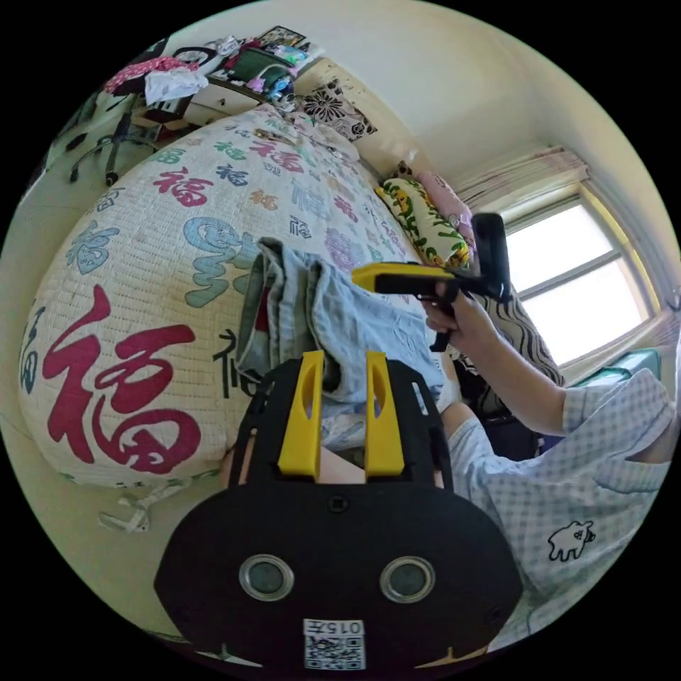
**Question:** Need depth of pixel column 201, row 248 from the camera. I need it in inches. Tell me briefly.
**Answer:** Looks like 10.0 inches.

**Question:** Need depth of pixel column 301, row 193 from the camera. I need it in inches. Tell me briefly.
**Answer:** Looks like 20.4 inches.

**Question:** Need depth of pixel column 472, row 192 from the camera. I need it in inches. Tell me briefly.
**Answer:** Looks like 62.9 inches.

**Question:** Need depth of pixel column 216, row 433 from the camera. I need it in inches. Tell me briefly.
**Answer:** Looks like 7.8 inches.

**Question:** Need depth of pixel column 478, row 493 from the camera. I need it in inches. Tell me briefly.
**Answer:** Looks like 14.0 inches.

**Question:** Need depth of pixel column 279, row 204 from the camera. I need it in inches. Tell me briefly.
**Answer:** Looks like 16.6 inches.

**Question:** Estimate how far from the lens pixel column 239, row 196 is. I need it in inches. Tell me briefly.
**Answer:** Approximately 13.4 inches.

